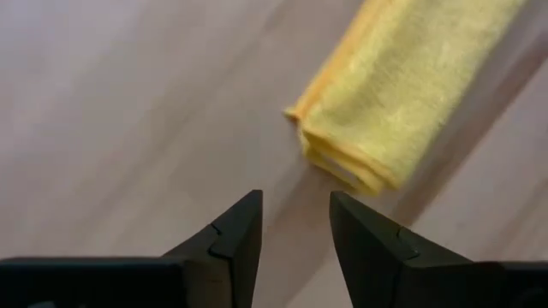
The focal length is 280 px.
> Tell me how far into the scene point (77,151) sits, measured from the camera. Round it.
16 cm
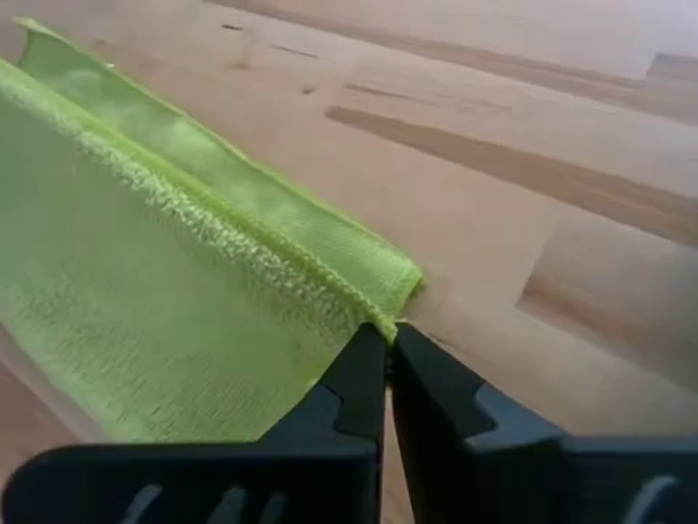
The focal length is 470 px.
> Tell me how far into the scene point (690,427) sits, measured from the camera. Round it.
14 cm
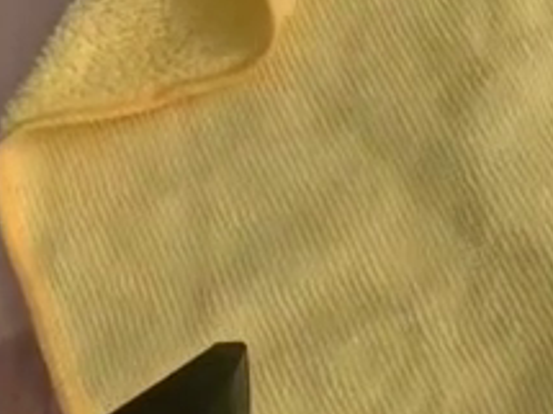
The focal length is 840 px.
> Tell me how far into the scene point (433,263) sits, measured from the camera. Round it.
21 cm
